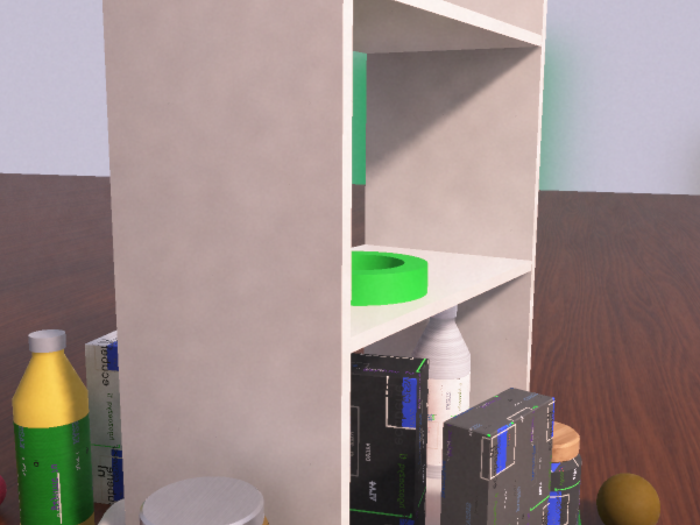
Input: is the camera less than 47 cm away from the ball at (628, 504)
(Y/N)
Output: N.
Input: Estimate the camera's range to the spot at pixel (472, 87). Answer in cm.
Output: 80.0 cm.
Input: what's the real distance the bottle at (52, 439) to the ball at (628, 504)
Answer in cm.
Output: 50.9 cm.
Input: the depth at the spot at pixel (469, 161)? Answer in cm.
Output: 81.3 cm.
